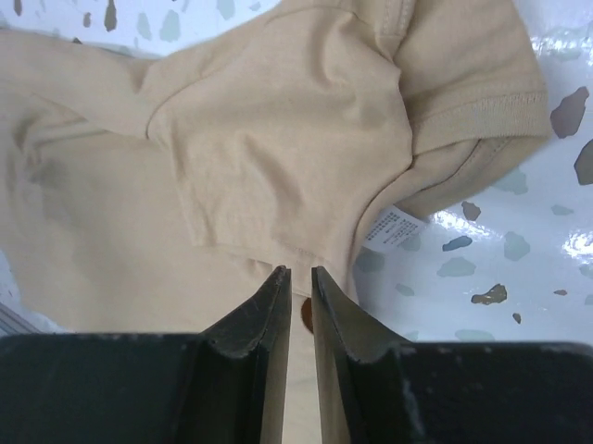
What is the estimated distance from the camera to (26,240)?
0.495 m

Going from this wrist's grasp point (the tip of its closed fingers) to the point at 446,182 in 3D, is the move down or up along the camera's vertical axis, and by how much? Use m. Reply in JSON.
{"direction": "up", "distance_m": 0.041}

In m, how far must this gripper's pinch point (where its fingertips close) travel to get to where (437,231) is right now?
0.092

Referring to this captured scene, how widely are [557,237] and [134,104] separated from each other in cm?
27.2

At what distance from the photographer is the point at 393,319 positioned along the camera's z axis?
0.234 meters

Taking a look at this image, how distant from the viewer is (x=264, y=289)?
0.370 feet

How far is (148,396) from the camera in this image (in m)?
0.035

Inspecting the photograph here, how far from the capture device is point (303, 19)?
18.1 centimetres

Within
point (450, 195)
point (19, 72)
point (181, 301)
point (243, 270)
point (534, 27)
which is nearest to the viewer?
point (534, 27)

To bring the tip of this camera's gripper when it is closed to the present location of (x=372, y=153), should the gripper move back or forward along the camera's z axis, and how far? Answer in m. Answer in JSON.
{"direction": "forward", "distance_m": 0.052}

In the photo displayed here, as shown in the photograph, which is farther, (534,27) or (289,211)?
(289,211)

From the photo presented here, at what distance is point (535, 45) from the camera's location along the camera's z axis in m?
0.153

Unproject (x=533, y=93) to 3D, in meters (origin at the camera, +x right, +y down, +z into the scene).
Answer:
(0.101, -0.059, 0.158)

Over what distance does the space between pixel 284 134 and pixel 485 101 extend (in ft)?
0.365

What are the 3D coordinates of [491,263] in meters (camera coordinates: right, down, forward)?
(0.099, 0.019, 0.191)

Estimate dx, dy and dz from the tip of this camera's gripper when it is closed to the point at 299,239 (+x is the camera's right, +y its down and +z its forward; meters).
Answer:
(-0.001, -0.011, 0.078)

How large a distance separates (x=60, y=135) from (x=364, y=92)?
33.7 centimetres

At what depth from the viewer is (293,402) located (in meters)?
0.311

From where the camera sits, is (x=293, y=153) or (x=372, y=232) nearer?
(x=372, y=232)

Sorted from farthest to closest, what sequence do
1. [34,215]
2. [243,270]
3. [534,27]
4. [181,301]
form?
[34,215]
[181,301]
[243,270]
[534,27]

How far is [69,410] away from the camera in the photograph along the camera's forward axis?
0.098 feet

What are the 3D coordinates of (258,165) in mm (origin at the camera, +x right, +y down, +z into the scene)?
(-29, -40, 234)

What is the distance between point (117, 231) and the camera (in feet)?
1.203

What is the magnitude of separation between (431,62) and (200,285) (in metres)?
0.248

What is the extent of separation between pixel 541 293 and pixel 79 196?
419 mm

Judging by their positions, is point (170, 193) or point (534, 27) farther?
point (170, 193)

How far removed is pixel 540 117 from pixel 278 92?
0.127m
